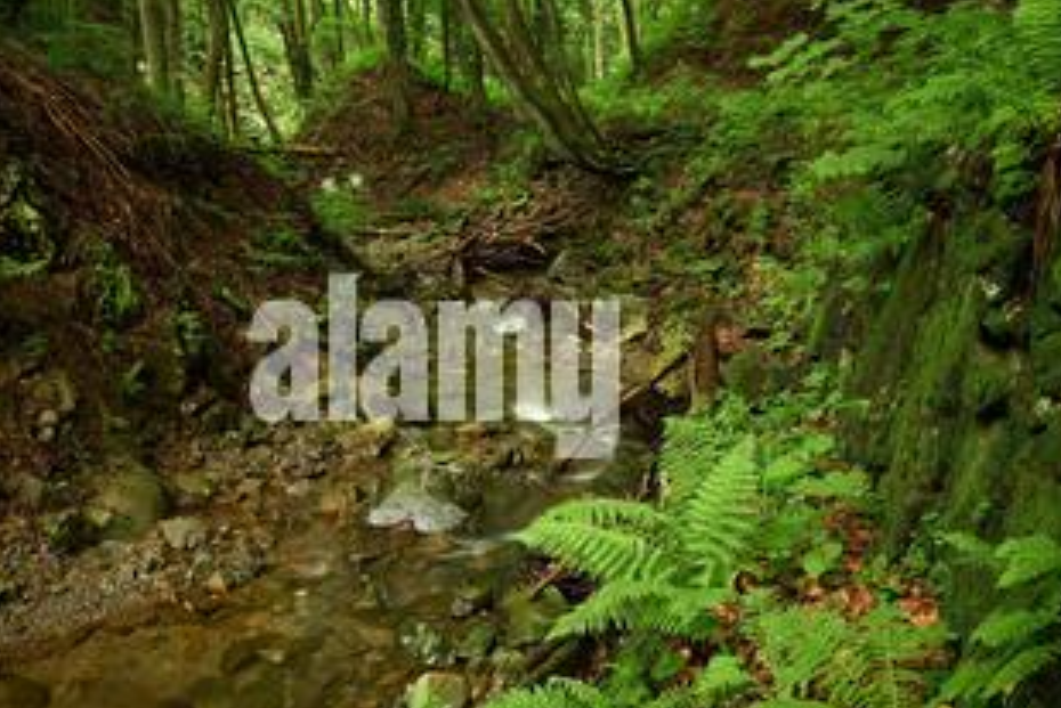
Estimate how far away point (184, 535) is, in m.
8.148
